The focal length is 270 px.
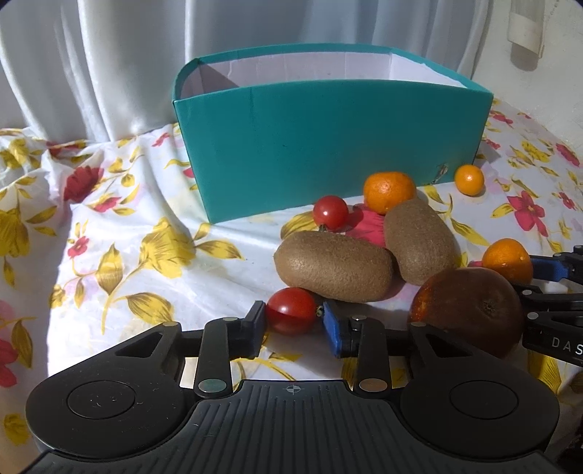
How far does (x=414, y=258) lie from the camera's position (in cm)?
15.9

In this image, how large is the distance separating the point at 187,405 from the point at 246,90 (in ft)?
0.535

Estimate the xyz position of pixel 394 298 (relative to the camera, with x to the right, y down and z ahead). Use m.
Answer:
(0.068, 0.038, 0.169)

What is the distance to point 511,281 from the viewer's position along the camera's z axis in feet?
0.456

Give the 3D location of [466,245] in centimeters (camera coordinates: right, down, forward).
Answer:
(14.9, 0.4, 19.8)

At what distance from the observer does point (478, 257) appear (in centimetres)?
18.9

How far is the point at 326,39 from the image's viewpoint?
38.5 cm

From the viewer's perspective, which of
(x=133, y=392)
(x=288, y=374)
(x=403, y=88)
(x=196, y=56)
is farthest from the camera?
(x=196, y=56)

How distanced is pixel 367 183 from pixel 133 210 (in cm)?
21.9

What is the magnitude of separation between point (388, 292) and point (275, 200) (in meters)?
0.114

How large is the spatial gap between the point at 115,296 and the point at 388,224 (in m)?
0.213

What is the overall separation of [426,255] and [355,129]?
0.103m

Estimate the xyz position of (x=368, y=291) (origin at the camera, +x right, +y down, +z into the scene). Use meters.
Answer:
(0.044, 0.029, 0.151)

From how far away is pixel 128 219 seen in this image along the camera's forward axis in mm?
230

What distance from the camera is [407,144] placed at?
0.671 feet

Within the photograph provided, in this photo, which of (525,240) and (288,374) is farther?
(525,240)

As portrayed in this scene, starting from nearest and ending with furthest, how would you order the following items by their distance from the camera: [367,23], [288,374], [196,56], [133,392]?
[133,392] < [288,374] < [196,56] < [367,23]

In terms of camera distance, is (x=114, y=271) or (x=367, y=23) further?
(x=367, y=23)

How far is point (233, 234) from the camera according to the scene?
0.703ft

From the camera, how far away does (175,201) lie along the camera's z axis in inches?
9.70

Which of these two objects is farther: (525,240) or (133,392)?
(525,240)

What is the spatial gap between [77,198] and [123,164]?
8.1 cm

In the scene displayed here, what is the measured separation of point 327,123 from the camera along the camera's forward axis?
0.582 ft
